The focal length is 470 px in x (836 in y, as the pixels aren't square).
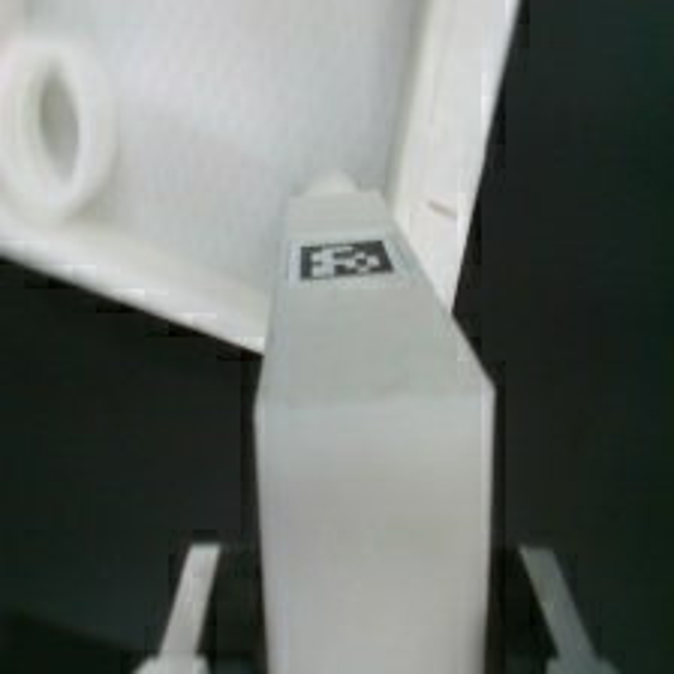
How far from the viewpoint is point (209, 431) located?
8.31 inches

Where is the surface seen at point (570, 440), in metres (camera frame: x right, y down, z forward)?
(0.106, 0.029, 0.221)

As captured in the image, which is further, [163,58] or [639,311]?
[639,311]

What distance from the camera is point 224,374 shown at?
0.680 ft

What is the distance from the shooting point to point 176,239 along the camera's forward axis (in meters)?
0.195

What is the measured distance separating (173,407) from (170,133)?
0.217 ft

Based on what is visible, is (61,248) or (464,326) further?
(464,326)

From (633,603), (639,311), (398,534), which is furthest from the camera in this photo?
(633,603)

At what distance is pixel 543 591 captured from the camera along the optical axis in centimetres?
7.8

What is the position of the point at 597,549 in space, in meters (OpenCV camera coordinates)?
(0.124, 0.059, 0.232)

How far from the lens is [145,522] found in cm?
21.6

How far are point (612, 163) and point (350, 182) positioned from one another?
112 millimetres

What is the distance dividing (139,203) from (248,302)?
0.050 meters

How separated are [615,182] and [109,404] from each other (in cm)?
22.3

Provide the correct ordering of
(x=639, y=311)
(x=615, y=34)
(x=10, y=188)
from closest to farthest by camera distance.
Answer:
(x=10, y=188) < (x=615, y=34) < (x=639, y=311)

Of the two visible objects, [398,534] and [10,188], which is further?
[10,188]

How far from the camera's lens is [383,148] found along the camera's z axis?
0.194 m

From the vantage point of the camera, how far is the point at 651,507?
0.755 ft

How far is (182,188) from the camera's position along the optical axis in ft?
0.630

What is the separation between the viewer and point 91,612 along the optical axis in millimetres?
222

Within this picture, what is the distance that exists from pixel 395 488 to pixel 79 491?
193 mm

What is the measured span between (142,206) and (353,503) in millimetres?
156

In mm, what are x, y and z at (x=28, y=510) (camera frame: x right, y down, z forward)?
(-139, 45, 212)
